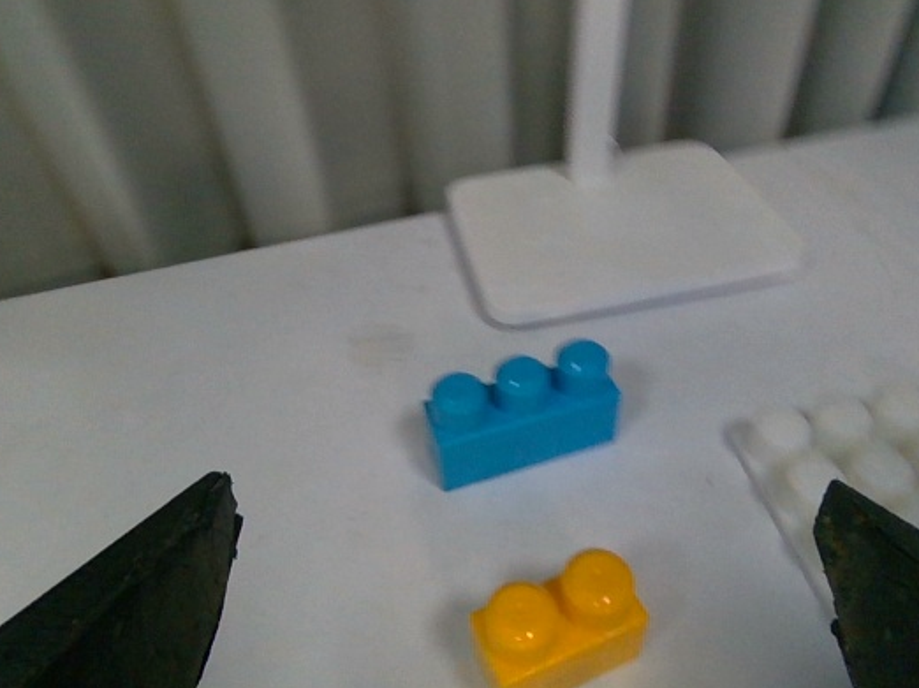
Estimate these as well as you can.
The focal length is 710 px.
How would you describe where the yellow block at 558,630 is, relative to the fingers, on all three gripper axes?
2.8 cm right / 14.0 cm down / 9.2 cm forward
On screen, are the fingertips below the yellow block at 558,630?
no
